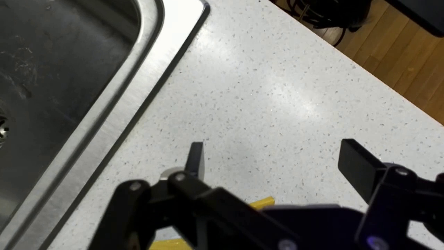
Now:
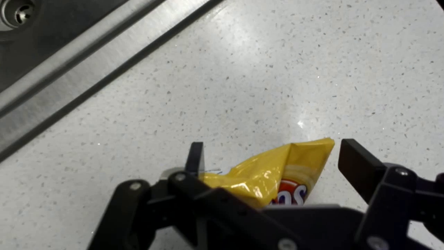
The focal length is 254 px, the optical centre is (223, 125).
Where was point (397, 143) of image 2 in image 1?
[324, 162]
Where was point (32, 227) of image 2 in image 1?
out of view
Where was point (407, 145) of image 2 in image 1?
[333, 161]
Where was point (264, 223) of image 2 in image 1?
on the gripper
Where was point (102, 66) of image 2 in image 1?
[67, 184]
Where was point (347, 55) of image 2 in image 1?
[261, 105]
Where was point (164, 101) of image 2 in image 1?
hidden
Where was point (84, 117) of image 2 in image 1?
[67, 226]
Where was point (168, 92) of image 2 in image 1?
hidden
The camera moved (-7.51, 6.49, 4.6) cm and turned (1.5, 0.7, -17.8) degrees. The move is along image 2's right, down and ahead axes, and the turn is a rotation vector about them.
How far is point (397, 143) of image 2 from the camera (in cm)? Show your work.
Match in image 1: (324, 162)
Lens distortion: small
Corrected for the turn = (324, 162) rotated by (-1.5, -0.7, 17.8) degrees = (304, 197)
Shift in x = 304 - 397 = -93 px
Pixels from centre = 304 - 223 = 81 px
Depth = (focal length * move right - pixels from centre * move ahead) / shift = (254 * (-7.51) - 81 * 4.6) / (-93) = (-1907.54 - 372.6) / (-93) = -2280.14 / (-93) = 24.5 cm
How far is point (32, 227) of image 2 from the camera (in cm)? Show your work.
Match in image 1: out of view, so can't triangulate
Estimated depth ≈ 21.8 cm
